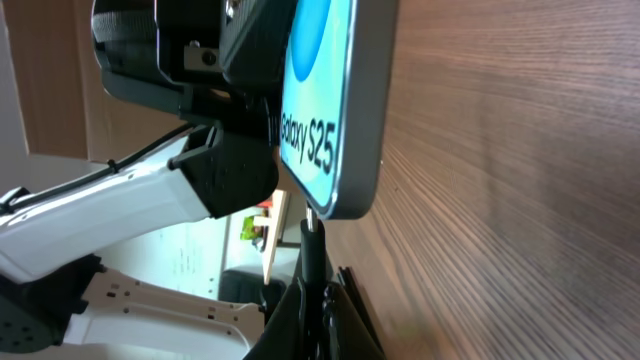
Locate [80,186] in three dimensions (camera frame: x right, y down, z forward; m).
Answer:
(-0.185, 0.006, 0.251)

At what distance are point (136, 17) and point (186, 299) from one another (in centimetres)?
29.7

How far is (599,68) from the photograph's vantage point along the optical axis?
0.661 ft

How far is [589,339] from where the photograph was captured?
0.617 ft

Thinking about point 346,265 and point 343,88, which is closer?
point 343,88

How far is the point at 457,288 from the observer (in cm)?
30.0

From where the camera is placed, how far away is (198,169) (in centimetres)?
23.1

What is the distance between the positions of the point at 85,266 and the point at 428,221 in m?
0.362

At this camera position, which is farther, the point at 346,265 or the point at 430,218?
the point at 346,265

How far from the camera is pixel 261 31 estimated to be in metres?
0.100

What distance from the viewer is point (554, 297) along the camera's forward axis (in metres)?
0.210

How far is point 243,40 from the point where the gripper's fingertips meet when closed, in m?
0.083

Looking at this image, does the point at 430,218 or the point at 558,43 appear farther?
the point at 430,218

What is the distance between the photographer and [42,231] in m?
0.251

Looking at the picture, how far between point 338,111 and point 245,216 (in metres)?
2.393

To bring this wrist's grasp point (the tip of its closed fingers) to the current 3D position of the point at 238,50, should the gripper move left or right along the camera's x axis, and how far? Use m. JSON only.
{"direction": "left", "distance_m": 0.026}

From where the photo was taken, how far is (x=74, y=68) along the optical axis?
80.8 cm

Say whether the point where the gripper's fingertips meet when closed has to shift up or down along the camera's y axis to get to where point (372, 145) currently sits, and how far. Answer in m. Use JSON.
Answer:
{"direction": "up", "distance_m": 0.040}

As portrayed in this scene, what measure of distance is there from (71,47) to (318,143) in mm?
996

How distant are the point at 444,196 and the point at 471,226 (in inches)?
1.95

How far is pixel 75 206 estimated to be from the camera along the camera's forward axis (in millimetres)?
245

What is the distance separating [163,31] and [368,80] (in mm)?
117

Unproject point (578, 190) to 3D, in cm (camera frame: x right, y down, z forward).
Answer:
(16.7, 0.7, 20.5)

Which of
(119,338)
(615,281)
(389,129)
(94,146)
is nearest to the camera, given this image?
(615,281)

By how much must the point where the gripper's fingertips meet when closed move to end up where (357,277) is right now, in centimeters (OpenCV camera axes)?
(6.6, 12.4, 43.0)

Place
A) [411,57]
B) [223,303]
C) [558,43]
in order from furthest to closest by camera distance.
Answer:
[411,57], [223,303], [558,43]

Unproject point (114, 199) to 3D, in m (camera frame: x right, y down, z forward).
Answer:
(-0.153, 0.015, 0.243)
